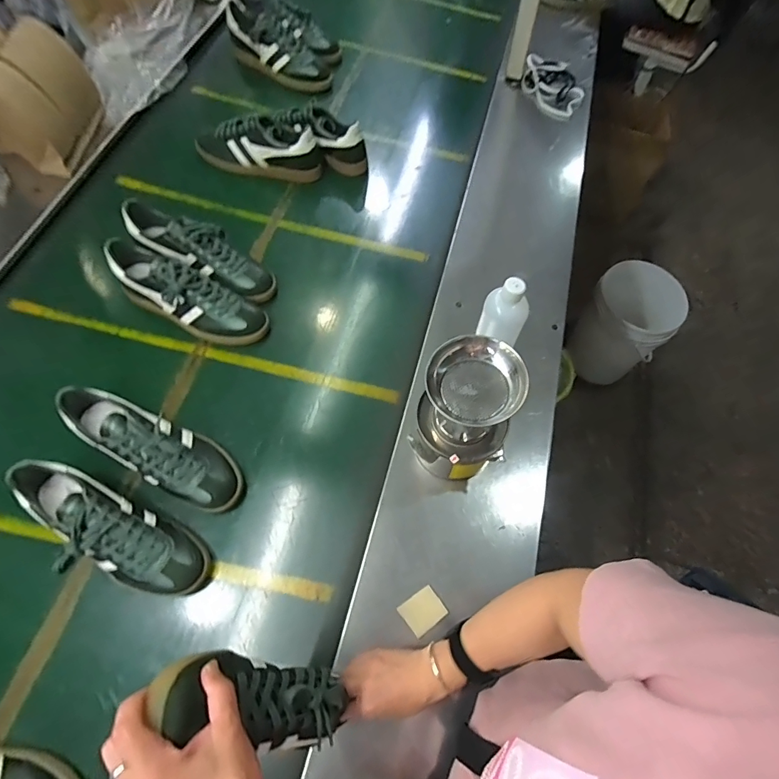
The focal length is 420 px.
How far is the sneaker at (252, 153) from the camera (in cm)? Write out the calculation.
Edges: (195, 140), (323, 160)
True size across the view ~ 29.0 cm
Size in pixels = sqrt((323 - 195)**2 + (160 - 140)**2) = 130 px
Distance = focal length * true size / size in pixels = 420 * 29.0 / 130 = 93.7 cm
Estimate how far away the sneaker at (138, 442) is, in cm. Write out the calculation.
Edges: (54, 401), (244, 492)
True size across the view ~ 32.0 cm
Size in pixels = sqrt((244 - 54)**2 + (492 - 401)**2) = 211 px
Distance = focal length * true size / size in pixels = 420 * 32.0 / 211 = 63.7 cm
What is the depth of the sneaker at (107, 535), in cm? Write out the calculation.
Edges: (4, 479), (206, 584)
True size across the view ~ 31.6 cm
Size in pixels = sqrt((206 - 4)**2 + (584 - 479)**2) = 228 px
Distance = focal length * true size / size in pixels = 420 * 31.6 / 228 = 58.2 cm
